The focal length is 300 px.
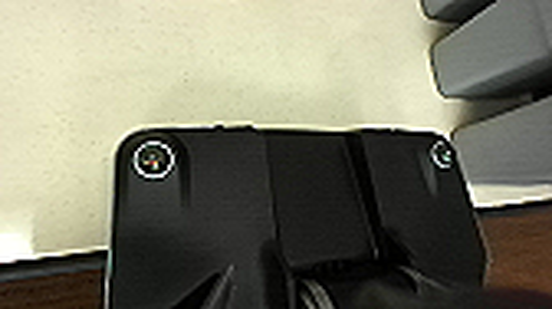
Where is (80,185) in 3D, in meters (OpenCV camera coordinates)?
(-0.422, 0.068, 0.644)

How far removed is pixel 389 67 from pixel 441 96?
230mm

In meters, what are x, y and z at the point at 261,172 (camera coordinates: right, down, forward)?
(-0.023, 0.029, 0.476)

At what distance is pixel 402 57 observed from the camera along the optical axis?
3.400 ft

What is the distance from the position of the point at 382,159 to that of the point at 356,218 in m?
0.12

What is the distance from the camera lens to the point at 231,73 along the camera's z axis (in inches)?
32.08

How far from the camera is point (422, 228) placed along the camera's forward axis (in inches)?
21.19

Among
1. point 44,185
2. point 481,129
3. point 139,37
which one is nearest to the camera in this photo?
point 44,185

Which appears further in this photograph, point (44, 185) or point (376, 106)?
point (376, 106)

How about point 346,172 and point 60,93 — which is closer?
point 346,172

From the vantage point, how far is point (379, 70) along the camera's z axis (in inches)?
39.02

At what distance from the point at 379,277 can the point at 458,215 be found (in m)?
0.29

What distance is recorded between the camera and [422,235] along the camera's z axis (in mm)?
534

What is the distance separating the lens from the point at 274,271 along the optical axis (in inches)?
16.75

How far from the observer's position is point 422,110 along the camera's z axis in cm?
102.0

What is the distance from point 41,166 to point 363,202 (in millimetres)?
665

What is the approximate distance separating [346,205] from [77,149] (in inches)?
23.13

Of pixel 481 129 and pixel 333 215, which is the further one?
pixel 481 129

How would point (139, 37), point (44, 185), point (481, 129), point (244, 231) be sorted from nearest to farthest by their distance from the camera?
1. point (244, 231)
2. point (44, 185)
3. point (139, 37)
4. point (481, 129)

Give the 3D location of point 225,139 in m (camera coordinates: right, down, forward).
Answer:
(-0.081, -0.023, 0.477)

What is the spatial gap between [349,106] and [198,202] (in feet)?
2.08

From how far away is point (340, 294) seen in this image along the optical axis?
1.214ft

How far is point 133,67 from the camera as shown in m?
0.73
